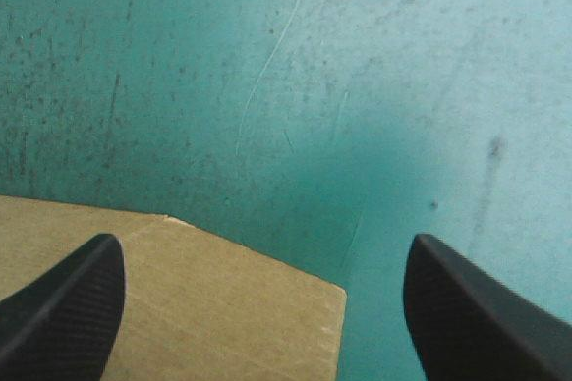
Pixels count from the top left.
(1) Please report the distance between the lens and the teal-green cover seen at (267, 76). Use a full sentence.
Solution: From the viewpoint of this photo, the teal-green cover seen at (267, 76) is 24.5 cm away.
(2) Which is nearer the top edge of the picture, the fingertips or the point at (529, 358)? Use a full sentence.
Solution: The fingertips are closer to the top edge than the point at (529, 358).
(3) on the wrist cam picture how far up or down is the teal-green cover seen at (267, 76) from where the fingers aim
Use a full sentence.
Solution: Seen from the wrist camera, the teal-green cover seen at (267, 76) sits off the gripper axis vertically, at 1.7 cm up.
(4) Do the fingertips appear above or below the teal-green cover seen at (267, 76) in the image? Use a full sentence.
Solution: The fingertips appear below the teal-green cover seen at (267, 76) in the image.
